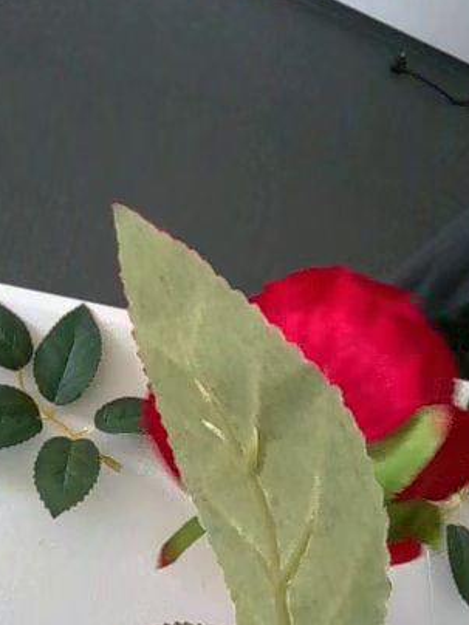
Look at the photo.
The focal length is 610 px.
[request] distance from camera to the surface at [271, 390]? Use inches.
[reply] about 3.2 in
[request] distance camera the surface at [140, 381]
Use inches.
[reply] about 13.1 in
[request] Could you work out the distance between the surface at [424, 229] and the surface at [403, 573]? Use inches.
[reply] about 54.6 in
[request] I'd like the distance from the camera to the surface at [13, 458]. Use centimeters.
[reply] about 28.9 cm
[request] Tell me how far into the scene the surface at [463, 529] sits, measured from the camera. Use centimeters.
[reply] about 34.7 cm
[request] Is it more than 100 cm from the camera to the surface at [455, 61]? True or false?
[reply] true
